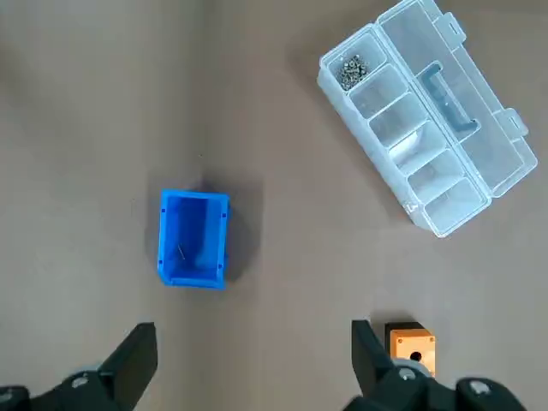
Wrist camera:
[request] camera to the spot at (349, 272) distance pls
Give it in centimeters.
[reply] 64.6
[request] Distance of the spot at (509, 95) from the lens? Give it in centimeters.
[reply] 62.7
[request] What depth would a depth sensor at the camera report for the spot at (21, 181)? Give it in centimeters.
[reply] 62.9
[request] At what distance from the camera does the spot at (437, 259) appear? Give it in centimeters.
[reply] 64.5
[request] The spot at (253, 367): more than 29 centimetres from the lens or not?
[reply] Yes
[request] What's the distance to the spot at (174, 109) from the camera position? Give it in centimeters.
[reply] 62.3
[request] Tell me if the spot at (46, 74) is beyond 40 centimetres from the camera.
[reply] Yes
